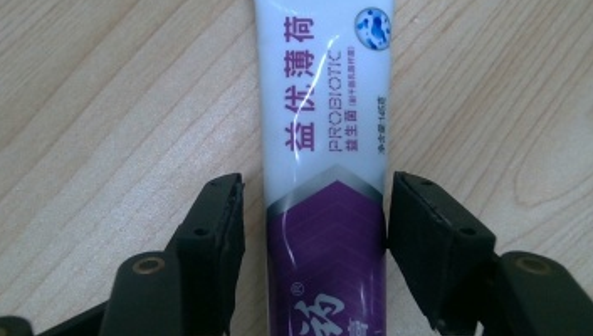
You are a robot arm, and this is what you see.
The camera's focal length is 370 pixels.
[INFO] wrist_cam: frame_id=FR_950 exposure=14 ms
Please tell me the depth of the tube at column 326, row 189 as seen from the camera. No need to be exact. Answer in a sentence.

The depth of the tube at column 326, row 189 is 10 cm.

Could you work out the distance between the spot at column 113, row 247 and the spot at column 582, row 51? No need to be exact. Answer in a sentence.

The straight-line distance between the spot at column 113, row 247 and the spot at column 582, row 51 is 17 cm.

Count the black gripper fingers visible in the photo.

Two gripper fingers.

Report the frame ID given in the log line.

The frame ID is FR_950.

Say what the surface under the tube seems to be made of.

The surface seems to be made of light wood or a wood-look laminate.

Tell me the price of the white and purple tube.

I can't tell the tube's price from the photo.

